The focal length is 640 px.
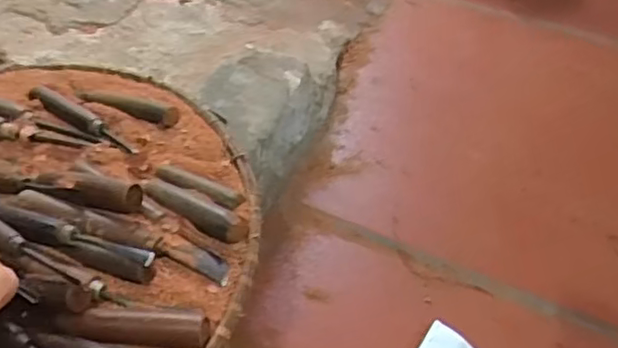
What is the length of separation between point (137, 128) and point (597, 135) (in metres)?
0.550

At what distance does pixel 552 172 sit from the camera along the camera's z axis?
2.500ft

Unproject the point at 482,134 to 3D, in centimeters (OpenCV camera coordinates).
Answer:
(21.7, -4.9, 79.7)

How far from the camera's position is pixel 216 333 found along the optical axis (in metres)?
0.483

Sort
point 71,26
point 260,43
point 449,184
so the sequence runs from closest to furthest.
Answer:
1. point 449,184
2. point 260,43
3. point 71,26

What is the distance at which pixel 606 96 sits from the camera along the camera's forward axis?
831 millimetres

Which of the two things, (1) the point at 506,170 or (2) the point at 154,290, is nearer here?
(2) the point at 154,290

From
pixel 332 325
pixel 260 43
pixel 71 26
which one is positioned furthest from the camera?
pixel 71 26

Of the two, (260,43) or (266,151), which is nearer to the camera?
(266,151)

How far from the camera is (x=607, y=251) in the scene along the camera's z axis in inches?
27.28

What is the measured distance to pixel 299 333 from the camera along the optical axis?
62.3 cm

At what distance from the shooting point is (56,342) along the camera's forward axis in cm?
47.0

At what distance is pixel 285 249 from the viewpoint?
0.688 m

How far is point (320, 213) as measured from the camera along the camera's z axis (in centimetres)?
72.2

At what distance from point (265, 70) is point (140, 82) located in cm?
14.4

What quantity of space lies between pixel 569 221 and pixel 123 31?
0.648 m

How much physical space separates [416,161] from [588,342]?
277 millimetres

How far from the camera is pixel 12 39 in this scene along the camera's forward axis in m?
0.894

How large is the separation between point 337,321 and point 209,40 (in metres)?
0.453

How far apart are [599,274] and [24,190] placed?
1.918 feet

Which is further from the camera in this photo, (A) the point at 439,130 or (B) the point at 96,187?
(A) the point at 439,130

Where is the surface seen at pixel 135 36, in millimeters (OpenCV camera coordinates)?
(-247, -196, 908)

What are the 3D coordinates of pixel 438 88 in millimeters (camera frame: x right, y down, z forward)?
(171, -113, 844)
